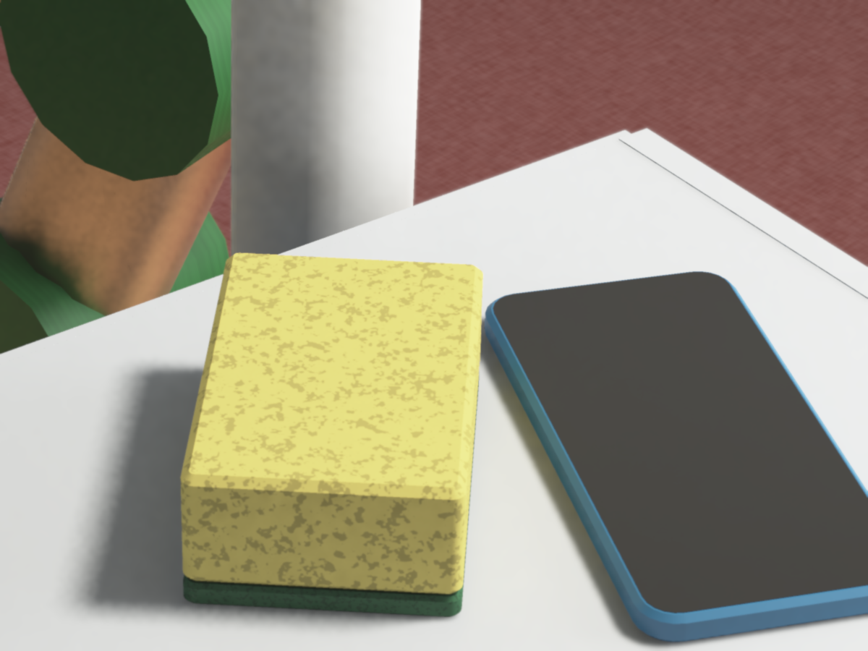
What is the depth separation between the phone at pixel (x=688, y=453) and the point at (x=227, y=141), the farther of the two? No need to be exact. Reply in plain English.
The point at (x=227, y=141) is 37 centimetres farther back.
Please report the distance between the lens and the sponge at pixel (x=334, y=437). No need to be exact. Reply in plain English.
It's about 72 centimetres away.
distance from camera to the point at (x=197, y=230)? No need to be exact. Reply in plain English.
Estimated at 119 centimetres.
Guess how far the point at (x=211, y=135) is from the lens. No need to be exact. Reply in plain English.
Roughly 108 centimetres from the viewpoint.
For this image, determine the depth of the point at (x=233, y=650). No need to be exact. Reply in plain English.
Close to 71 centimetres.
